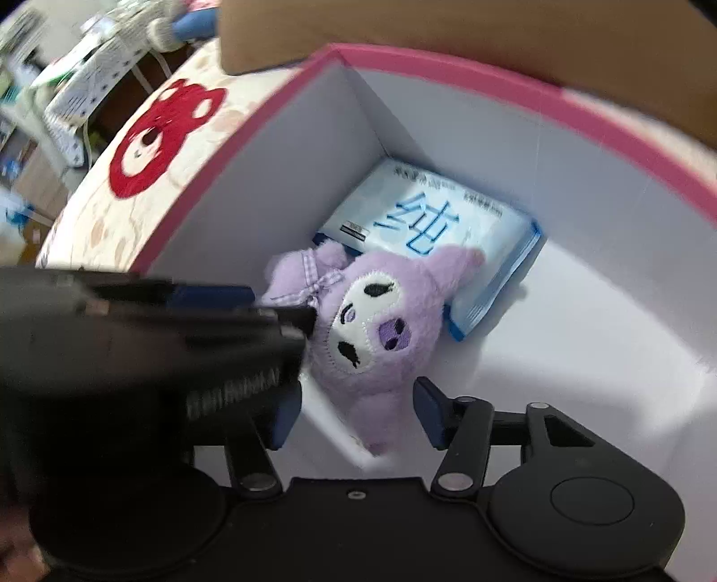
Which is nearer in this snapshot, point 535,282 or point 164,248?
point 164,248

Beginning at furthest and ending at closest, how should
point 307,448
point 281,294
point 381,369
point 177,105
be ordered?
1. point 177,105
2. point 307,448
3. point 281,294
4. point 381,369

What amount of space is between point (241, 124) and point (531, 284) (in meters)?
0.181

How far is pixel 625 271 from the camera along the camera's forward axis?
0.449 ft

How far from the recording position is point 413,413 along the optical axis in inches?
7.00

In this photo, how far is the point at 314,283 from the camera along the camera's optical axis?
0.163m

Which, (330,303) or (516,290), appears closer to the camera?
(330,303)

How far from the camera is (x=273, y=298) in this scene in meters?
0.170

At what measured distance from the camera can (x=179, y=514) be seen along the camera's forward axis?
4.3 cm

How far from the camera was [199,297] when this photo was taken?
14.3cm

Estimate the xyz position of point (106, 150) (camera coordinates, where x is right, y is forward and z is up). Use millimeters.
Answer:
(-473, 444, 300)

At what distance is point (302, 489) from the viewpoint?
0.178 feet

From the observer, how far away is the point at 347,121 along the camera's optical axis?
0.186m

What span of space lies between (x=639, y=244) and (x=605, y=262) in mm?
35

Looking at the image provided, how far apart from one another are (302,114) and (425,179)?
0.086m

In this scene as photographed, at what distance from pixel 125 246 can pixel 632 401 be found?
487mm

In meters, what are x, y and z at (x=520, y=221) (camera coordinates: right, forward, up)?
(0.092, 0.167, 0.049)

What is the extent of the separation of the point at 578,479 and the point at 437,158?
0.192m

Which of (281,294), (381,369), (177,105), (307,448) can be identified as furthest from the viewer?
(177,105)

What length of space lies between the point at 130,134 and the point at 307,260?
1.690 ft

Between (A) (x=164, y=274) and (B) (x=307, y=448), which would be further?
(B) (x=307, y=448)

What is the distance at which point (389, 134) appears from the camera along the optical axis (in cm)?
19.9

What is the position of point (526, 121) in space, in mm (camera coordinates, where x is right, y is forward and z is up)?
(72, 112, 80)
